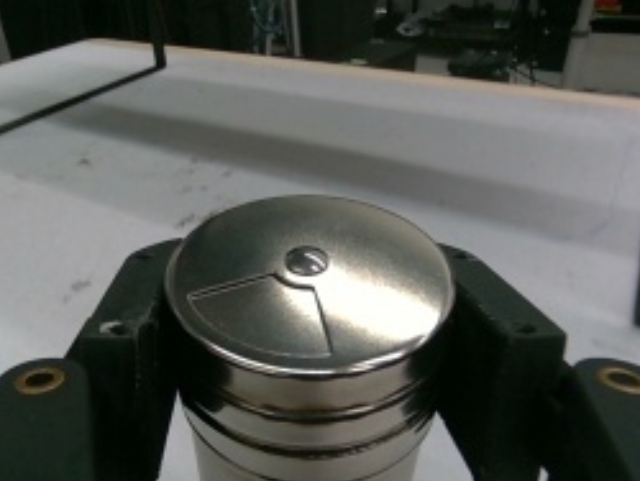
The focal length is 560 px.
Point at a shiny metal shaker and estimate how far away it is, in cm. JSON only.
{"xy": [311, 280], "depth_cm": 7.9}
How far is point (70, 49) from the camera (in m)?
0.66
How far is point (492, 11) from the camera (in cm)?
280.9
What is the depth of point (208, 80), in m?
0.51
